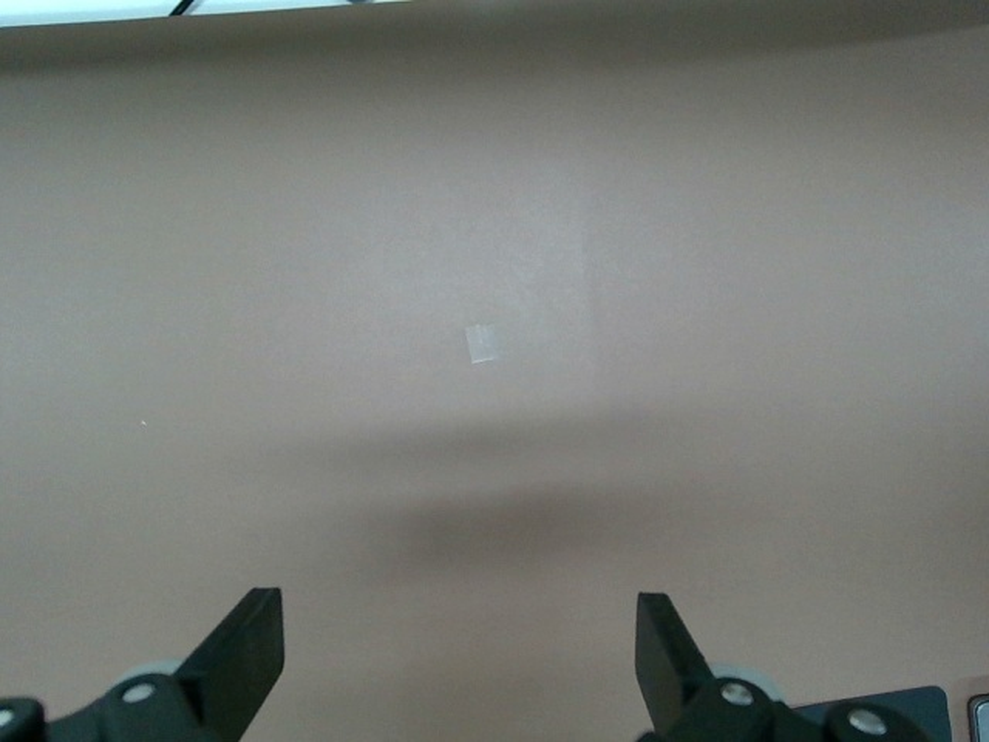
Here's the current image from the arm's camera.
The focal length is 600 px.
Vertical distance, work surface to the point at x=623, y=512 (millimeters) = 0
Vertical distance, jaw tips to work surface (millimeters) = 340
